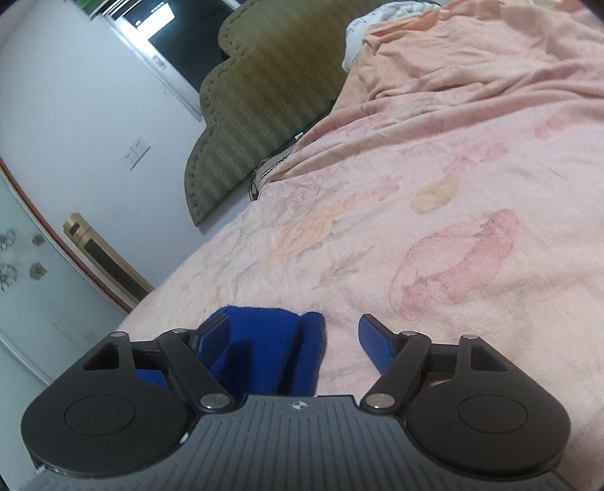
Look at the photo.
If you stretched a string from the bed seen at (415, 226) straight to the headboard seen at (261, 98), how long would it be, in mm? The distance separating the bed seen at (415, 226) and the headboard seen at (261, 98) is roughly 1299mm.
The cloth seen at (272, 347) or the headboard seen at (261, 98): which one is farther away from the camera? Comparing how far the cloth seen at (272, 347) and the headboard seen at (261, 98) are from the camera, the farther is the headboard.
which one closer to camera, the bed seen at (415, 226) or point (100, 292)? Of the bed seen at (415, 226) and point (100, 292), the shallower in depth is the bed seen at (415, 226).
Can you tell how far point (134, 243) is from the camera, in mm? Point (134, 243) lies at roughly 1382mm from the camera.
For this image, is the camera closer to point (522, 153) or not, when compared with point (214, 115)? yes
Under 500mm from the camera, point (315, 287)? yes
